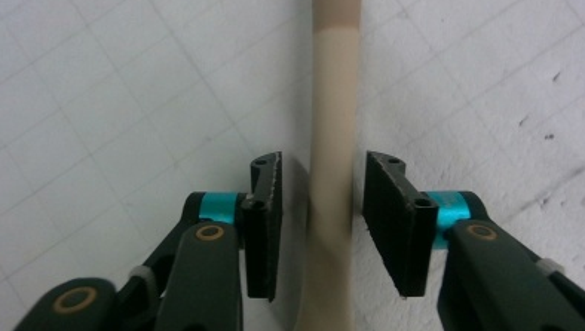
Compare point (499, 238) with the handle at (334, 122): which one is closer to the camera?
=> Point (499, 238)
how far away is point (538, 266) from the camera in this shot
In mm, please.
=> Around 62 millimeters
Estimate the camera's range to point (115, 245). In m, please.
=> Around 0.111 meters
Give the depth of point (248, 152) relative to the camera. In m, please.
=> Around 0.112 meters
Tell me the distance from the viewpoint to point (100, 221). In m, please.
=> Around 0.112 meters
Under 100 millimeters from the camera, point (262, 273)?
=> Yes
